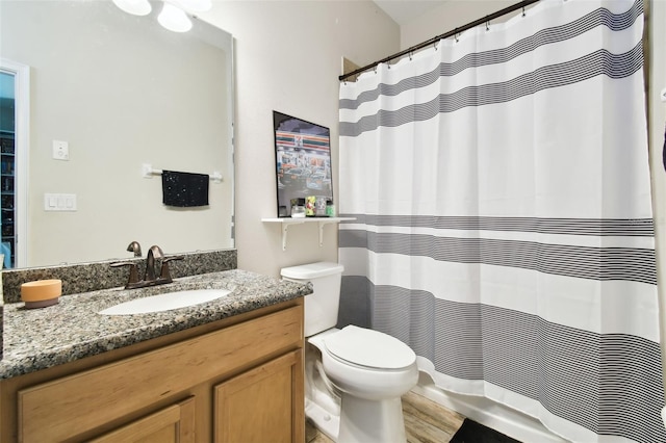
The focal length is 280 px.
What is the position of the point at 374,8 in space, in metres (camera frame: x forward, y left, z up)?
(2.22, -0.33, 1.71)

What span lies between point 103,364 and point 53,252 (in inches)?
22.6

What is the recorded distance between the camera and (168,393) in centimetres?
71

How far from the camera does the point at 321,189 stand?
1.84 m

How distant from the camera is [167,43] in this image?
120cm

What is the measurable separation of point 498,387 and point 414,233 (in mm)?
879

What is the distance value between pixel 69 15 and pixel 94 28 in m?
0.07

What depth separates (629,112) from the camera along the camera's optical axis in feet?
3.50

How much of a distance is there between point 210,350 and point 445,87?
1.66 meters

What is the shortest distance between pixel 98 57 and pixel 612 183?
2.02m

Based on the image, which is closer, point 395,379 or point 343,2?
point 395,379

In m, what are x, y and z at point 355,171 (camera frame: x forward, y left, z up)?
(1.96, -0.16, 0.36)

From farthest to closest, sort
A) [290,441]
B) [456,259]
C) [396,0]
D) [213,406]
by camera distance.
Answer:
1. [396,0]
2. [456,259]
3. [290,441]
4. [213,406]

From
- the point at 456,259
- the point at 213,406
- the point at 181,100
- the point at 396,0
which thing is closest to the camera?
the point at 213,406

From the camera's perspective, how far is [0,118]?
0.84m

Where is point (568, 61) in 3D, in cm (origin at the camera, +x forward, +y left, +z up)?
(116, -99, 67)

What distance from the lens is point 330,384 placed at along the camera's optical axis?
1439 mm

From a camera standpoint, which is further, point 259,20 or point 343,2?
point 343,2

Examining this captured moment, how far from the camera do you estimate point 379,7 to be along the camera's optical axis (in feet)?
7.39

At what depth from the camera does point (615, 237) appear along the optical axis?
3.51 feet

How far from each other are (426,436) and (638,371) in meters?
0.96

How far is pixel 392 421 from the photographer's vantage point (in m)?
1.24

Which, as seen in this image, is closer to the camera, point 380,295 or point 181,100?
point 181,100
